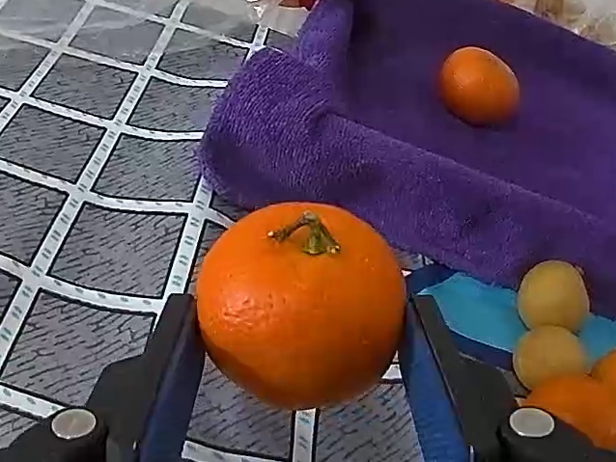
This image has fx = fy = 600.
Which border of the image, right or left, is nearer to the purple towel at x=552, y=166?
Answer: right
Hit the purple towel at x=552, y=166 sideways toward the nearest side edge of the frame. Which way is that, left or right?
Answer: right
